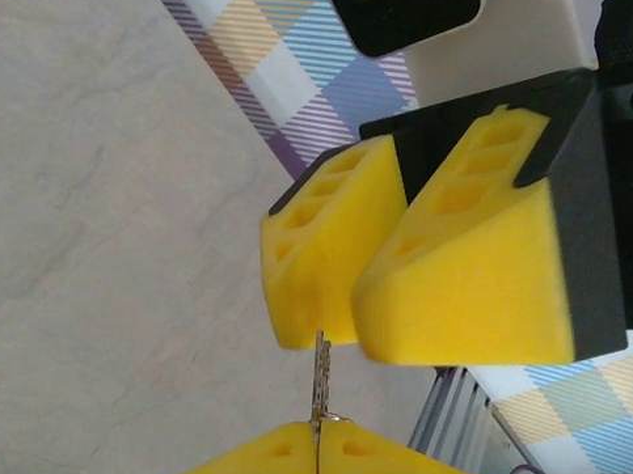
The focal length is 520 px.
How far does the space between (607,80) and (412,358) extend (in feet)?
0.304

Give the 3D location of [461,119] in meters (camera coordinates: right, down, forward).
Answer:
(0.041, -0.033, 0.146)

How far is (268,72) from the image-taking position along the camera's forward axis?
0.745 meters

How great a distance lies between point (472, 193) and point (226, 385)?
407 millimetres

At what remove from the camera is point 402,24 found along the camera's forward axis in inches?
5.70

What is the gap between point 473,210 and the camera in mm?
90

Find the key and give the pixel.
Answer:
(321, 384)

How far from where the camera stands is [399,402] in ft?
2.052

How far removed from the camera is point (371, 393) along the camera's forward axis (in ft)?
1.957

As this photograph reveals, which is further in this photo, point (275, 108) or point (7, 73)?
point (275, 108)

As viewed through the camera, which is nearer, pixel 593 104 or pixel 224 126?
pixel 593 104

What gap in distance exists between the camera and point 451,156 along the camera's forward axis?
111mm

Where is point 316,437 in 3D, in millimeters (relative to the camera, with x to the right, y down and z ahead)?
(0, 33, 82)

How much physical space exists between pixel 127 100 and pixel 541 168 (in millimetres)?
539

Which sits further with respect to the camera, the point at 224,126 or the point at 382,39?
the point at 224,126

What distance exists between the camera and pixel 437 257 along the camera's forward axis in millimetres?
85

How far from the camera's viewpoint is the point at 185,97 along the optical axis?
625mm

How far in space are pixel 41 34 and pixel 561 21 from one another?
0.528 m
